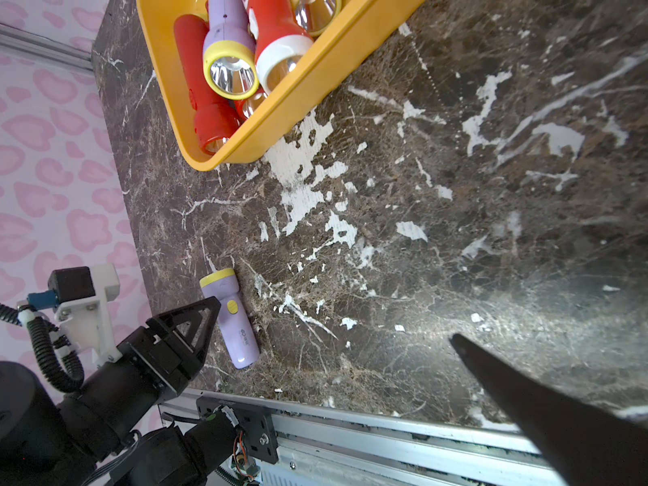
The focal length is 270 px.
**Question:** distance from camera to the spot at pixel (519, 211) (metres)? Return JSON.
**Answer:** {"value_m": 0.20}

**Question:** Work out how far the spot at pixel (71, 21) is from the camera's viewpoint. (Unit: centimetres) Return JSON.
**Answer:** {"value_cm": 60}

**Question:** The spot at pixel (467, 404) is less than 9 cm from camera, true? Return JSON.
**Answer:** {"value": false}

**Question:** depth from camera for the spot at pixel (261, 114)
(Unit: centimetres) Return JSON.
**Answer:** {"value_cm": 26}

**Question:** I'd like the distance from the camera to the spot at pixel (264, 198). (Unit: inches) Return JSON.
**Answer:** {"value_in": 13}

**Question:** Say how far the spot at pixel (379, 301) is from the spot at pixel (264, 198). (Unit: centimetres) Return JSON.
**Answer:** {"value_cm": 18}

